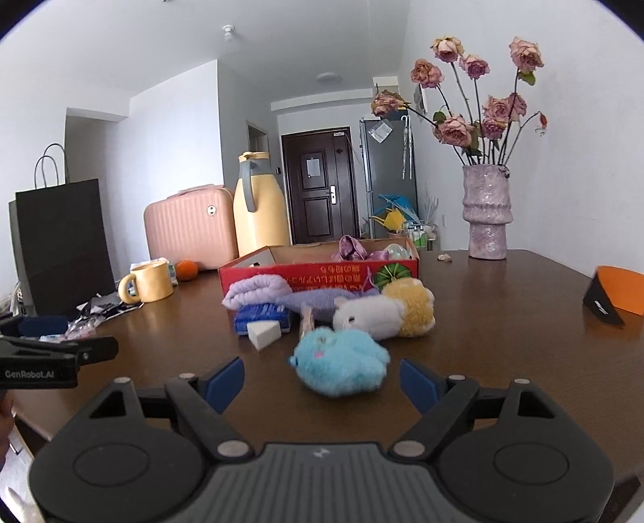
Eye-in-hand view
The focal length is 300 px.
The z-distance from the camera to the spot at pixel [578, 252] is 51.2 centimeters.
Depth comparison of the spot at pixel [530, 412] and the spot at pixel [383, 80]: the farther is the spot at pixel [383, 80].
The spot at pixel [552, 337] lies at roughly 28.2 centimeters from the camera.
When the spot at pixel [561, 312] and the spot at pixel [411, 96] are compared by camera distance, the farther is the spot at pixel [411, 96].
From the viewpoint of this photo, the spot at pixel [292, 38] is 224.4 centimeters away.
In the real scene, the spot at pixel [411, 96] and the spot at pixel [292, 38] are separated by 137.0 centimeters, point to point.
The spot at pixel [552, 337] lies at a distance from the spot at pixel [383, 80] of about 414.1 centimeters.
